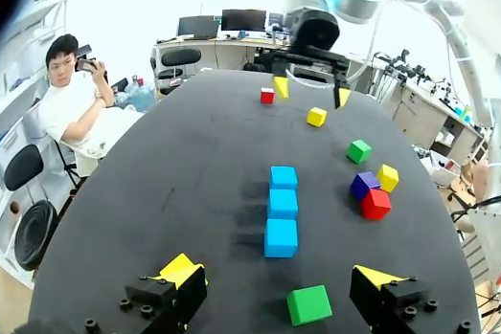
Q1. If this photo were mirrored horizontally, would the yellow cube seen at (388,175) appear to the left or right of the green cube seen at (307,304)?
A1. left

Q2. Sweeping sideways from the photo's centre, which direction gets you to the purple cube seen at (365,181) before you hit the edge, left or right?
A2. right

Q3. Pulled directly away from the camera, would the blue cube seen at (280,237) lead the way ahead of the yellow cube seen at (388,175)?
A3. no

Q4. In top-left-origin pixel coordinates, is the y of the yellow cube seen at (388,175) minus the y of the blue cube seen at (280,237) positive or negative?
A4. negative

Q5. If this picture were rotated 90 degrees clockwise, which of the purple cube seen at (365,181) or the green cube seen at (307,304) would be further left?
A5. the green cube

